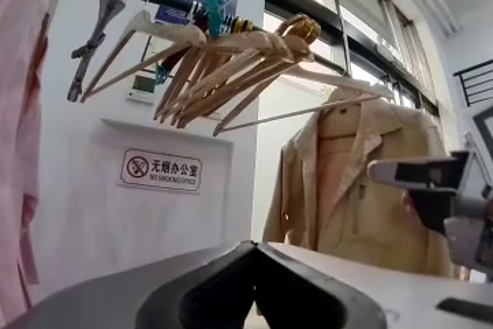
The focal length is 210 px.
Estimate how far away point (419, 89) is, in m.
2.173
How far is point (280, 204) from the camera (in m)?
0.666
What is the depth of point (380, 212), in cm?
38.8
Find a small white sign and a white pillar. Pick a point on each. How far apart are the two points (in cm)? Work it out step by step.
Small white sign: at (161, 169), depth ~ 61.8 cm
White pillar: at (156, 245), depth ~ 56.5 cm
Offset in the image plane ~ 23.1 cm
Depth offset = 61.8 - 56.5 = 5.3 cm
Distance = sqrt(offset in the image plane**2 + depth offset**2) = sqrt(23.1**2 + 5.3**2) = 23.7 cm
